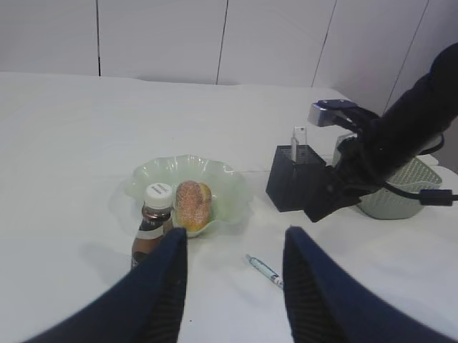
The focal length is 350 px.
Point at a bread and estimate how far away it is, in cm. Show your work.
Pixel: (193, 204)
Endpoints: (191, 231), (194, 182)
Size in pixels = sqrt((194 - 191)^2 + (231 - 182)^2) = 49 px
Actual size: about 8.6 cm
Distance = focal length * actual size / size in pixels = 350 * 8.6 / 49 = 61.4 cm
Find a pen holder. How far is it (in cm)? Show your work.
Pixel: (291, 182)
Endpoints: (287, 211), (303, 145)
Size in pixels = sqrt((303 - 287)^2 + (211 - 145)^2) = 68 px
Actual size: about 13.3 cm
Distance = focal length * actual size / size in pixels = 350 * 13.3 / 68 = 68.5 cm
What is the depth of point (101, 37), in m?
1.109
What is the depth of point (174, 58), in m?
1.209
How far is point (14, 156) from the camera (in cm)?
71.3
